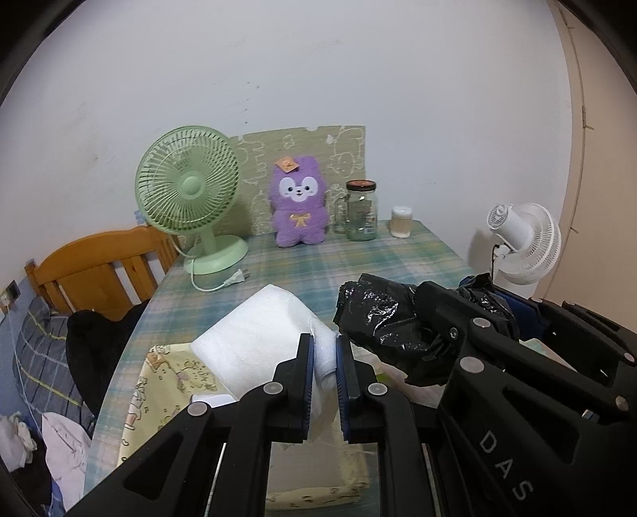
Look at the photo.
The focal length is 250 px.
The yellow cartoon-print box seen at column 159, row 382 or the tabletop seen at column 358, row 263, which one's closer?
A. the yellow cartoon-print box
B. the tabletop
A
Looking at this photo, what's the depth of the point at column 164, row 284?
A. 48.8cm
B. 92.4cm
A
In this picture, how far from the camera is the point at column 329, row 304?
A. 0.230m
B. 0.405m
B
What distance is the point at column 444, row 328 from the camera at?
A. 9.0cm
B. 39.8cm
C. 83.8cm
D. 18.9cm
A
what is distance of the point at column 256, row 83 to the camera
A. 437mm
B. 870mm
A
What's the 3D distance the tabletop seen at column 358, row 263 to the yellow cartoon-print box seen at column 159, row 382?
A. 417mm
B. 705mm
A
